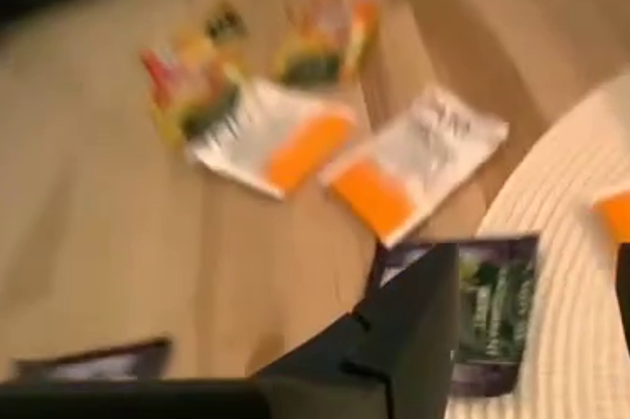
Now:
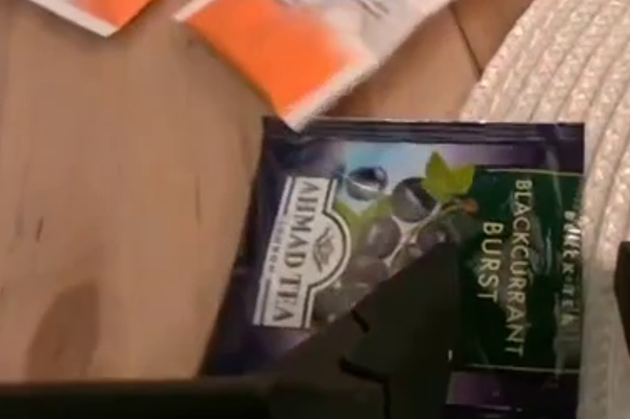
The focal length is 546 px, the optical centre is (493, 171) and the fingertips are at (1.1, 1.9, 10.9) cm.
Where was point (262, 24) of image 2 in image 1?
[370, 186]
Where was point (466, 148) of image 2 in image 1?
[475, 250]
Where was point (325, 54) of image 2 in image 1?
[405, 203]
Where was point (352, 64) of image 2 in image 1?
[419, 209]
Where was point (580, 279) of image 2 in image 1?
[529, 316]
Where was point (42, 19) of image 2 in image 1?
[241, 190]
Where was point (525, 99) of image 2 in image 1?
[511, 223]
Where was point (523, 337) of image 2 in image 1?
[495, 346]
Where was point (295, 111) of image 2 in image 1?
[389, 238]
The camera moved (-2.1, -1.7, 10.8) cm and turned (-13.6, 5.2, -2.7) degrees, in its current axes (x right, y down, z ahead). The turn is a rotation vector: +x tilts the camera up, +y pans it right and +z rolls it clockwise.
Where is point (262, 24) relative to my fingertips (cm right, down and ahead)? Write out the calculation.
Same point in image 1: (370, 186)
Lens distortion: small
Corrected for the turn = (370, 186) rotated by (13.6, -5.2, 2.7) degrees = (315, 46)
Disparity in x = 315 - 262 = 53 px
Pixels from centre = 315 - 493 = -178 px
Depth = (focal length * move right - pixels from centre * move ahead) / disparity = (546 * (-2.1) - (-178) * 10.8) / 53 = (-1146.6 - (-1922.4)) / 53 = 775.8 / 53 = 14.6 cm
Right of the camera = (x - centre x) * depth / focal length = (262 - 493) * 14.6 / 546 = -6.2 cm
Down from the camera = (y - centre y) * depth / focal length = (24 - 171) * 14.6 / 546 = -3.9 cm
Offset = (right, down, depth) - fingertips = (-6.2, -3.9, 14.6) - (1.1, 1.9, 10.9) = (-7.3, -5.8, 3.7) cm
Would the fingertips close on that exact spot? no
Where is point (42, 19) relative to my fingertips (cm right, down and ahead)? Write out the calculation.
Same point in image 1: (241, 190)
Lens distortion: small
Corrected for the turn = (241, 190) rotated by (13.6, -5.2, 2.7) degrees = (174, 42)
Disparity in x = 174 - 42 = 132 px
Pixels from centre = 174 - 493 = -319 px
Depth = (focal length * move right - pixels from centre * move ahead) / disparity = (546 * (-2.1) - (-319) * 10.8) / 132 = (-1146.6 - (-3445.2)) / 132 = 2298.6 / 132 = 17.4 cm
Right of the camera ~ -14.6 cm
Down from the camera ~ -4.9 cm
Offset = (right, down, depth) - fingertips = (-14.6, -4.9, 17.4) - (1.1, 1.9, 10.9) = (-15.7, -6.8, 6.5) cm
Would the fingertips close on that exact spot? no
